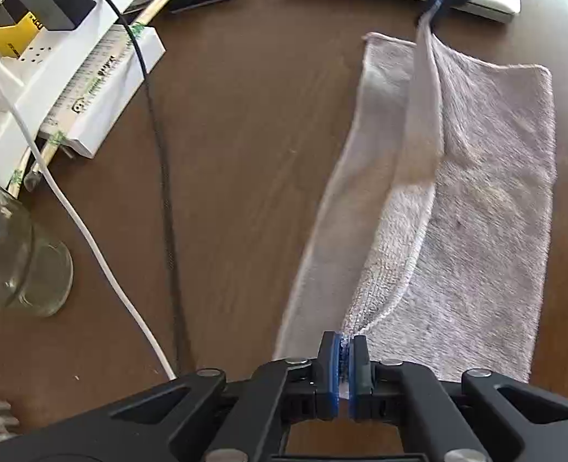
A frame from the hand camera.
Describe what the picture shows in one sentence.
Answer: A black robotic gripper with blue fingertips is holding part of a pale grayish-pink towel on a brown wooden table, with cables, a clear glass container and some boxes at the left.
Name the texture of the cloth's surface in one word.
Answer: Fuzzy
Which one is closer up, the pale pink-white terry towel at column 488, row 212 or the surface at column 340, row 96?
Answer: Closer: the pale pink-white terry towel at column 488, row 212
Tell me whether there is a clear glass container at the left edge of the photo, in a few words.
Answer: Yes, there is.
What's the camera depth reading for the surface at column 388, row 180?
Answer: The depth is 243 mm.
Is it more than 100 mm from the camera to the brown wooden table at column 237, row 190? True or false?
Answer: True.
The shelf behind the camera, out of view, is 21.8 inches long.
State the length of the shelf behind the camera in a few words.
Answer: 21.8 inches
